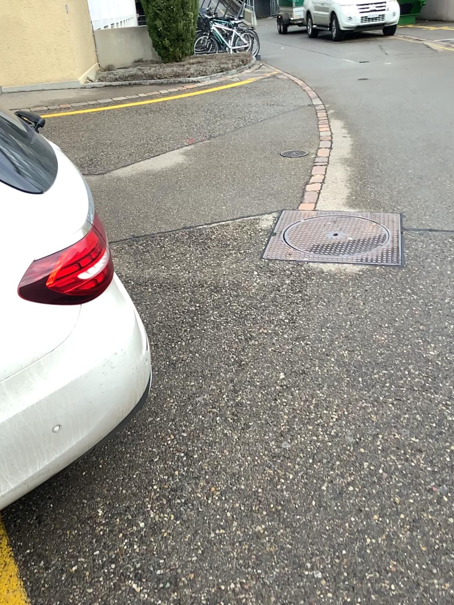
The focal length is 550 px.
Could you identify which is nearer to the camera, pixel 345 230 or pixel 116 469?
pixel 116 469

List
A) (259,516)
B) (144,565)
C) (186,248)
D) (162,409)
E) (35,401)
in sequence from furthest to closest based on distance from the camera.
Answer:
1. (186,248)
2. (162,409)
3. (259,516)
4. (144,565)
5. (35,401)

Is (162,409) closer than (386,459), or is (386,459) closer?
(386,459)

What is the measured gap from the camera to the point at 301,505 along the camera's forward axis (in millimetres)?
1781

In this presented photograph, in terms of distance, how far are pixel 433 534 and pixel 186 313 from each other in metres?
1.57

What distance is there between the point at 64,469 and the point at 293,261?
1863mm

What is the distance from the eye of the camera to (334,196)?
423 centimetres

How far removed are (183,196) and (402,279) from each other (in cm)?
194

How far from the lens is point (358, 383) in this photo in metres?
2.30

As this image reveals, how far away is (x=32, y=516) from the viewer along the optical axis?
1.80 metres

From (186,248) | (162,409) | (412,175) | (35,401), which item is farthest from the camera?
(412,175)

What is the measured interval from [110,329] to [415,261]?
2259mm

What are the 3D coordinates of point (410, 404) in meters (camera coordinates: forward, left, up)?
(2.16, -0.72, -0.40)

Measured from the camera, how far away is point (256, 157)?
16.3 feet

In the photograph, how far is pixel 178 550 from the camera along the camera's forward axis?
1.67 meters

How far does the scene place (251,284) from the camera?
308 cm

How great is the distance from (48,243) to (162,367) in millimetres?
1185

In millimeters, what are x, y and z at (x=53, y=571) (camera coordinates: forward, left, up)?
(1629, 511, -792)

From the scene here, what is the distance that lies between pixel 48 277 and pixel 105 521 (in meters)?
0.87

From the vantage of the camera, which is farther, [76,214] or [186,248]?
[186,248]

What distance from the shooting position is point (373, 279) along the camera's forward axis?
3.08m

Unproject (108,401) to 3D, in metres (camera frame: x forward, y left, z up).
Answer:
(1.57, 0.34, -0.28)

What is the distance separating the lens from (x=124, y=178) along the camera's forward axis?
4684 mm
